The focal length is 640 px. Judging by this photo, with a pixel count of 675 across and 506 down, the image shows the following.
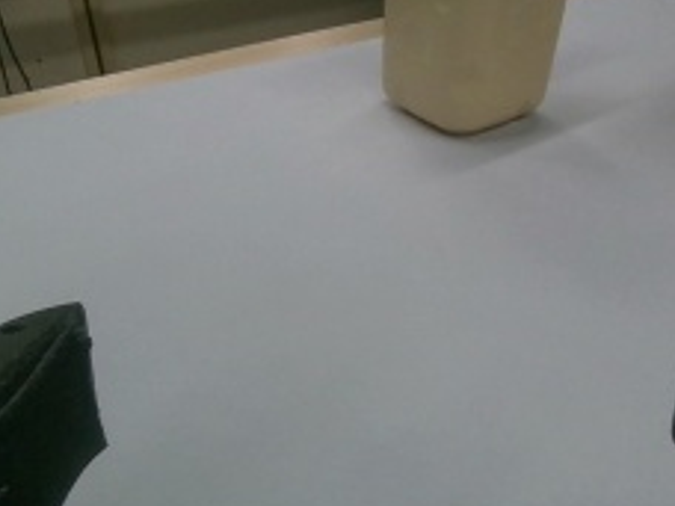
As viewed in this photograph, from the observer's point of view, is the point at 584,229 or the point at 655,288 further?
the point at 584,229

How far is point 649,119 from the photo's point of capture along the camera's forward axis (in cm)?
40.3

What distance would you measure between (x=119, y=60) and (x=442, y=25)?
1.32 metres

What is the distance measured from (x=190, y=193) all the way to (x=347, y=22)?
1596mm

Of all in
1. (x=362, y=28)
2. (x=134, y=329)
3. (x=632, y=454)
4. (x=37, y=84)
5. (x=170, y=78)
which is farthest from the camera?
(x=37, y=84)

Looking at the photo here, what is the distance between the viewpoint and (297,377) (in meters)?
0.23

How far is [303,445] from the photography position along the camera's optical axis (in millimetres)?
204

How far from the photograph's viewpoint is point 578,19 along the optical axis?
566mm

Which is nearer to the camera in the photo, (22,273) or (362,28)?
(22,273)

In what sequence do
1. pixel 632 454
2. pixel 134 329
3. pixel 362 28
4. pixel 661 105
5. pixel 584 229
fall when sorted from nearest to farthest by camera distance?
pixel 632 454 < pixel 134 329 < pixel 584 229 < pixel 661 105 < pixel 362 28

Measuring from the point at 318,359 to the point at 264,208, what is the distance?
4.21 inches

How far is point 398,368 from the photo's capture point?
9.11 inches

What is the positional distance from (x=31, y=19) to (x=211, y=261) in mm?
1288

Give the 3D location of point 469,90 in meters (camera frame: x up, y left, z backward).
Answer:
(0.089, -0.072, -0.359)

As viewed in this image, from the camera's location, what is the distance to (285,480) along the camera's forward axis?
19.3 centimetres

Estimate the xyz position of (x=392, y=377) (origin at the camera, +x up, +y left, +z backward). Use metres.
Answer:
(-0.044, -0.019, -0.228)

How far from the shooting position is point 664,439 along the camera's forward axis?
0.21 meters

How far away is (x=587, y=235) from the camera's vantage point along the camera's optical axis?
30.1 centimetres

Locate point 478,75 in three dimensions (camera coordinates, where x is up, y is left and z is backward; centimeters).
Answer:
(9.5, -7.5, -35.4)

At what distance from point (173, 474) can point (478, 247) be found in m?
0.17

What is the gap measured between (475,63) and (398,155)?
0.06 meters

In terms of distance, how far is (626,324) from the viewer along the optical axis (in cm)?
25.1

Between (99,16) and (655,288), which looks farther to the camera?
(99,16)
